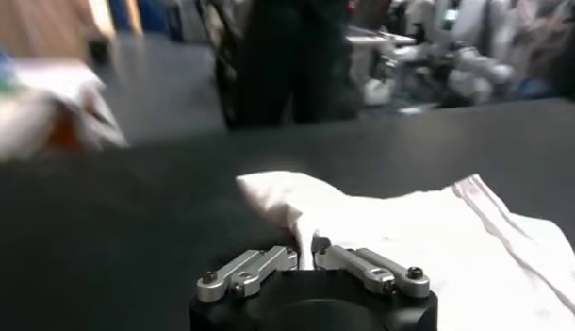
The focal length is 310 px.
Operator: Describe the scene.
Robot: A gripper with silver metal fingers is over a dark surface, next to a crumpled white cloth. Another blurry, pale item is at the left. The background is out of focus, with someone in dark trousers and some white and grey equipment.
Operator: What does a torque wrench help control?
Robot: How tightly a bolt is turned
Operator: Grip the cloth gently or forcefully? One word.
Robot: Gently
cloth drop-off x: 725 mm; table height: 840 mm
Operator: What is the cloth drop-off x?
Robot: 725 mm
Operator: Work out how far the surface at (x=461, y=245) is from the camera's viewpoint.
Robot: 31 centimetres.
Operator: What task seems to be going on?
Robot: The gripper seems to be picking up or moving a piece of cloth.
